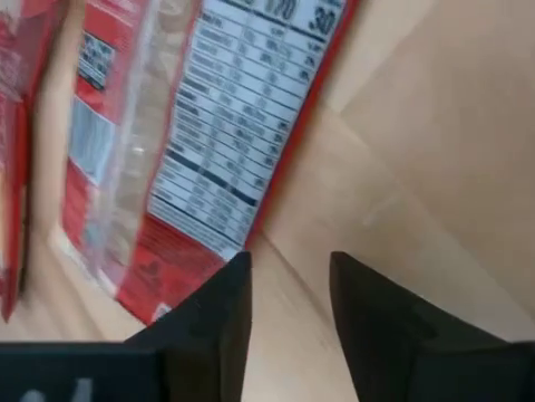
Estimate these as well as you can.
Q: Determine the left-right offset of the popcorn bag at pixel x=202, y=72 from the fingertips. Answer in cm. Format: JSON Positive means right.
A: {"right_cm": -3.1}
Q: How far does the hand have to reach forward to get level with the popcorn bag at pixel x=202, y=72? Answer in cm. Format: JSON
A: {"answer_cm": 3.4}
